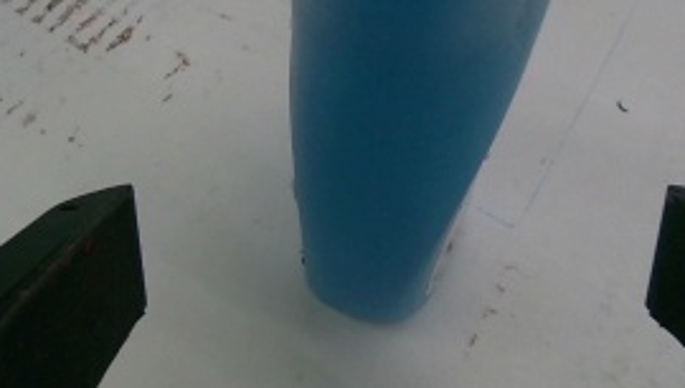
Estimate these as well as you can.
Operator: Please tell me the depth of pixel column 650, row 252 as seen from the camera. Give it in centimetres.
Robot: 19.5 centimetres
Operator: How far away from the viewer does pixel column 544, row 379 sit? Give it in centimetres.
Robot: 17.5 centimetres
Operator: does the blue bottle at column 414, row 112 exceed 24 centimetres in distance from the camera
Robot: no
